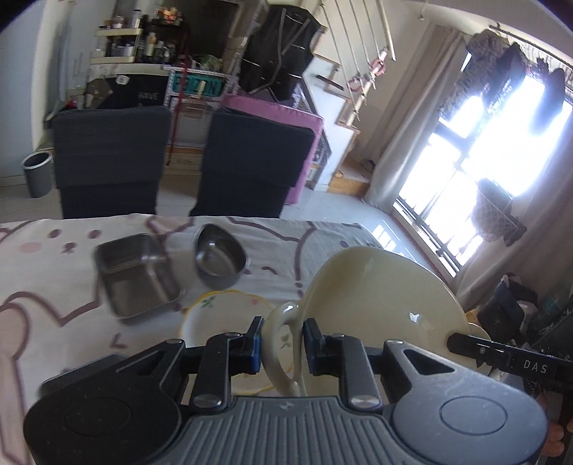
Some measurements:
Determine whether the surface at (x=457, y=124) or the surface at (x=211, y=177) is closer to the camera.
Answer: the surface at (x=211, y=177)
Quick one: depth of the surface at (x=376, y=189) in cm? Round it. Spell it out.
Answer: two hundred sixty-five centimetres
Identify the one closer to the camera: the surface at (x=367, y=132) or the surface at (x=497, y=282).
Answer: the surface at (x=497, y=282)
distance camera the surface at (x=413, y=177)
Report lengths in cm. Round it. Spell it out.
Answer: two hundred sixty-four centimetres
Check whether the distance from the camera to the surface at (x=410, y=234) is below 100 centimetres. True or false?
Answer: false
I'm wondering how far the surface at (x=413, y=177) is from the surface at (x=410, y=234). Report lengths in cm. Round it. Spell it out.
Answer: sixty-seven centimetres
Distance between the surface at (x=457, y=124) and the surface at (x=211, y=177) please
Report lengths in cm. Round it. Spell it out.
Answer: two hundred forty-seven centimetres
